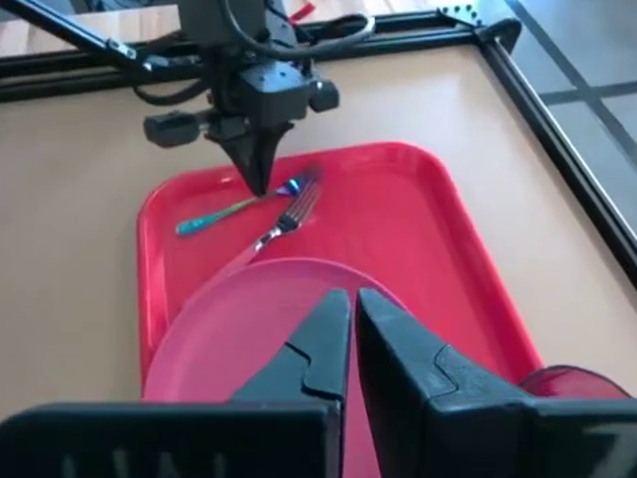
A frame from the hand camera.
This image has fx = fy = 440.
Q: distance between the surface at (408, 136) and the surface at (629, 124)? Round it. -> approximately 182 cm
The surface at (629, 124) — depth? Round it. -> approximately 188 cm
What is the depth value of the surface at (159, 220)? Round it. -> approximately 50 cm
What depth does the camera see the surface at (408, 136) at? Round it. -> approximately 58 cm
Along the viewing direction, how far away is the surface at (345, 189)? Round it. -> approximately 53 cm
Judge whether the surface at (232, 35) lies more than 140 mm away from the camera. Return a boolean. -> true
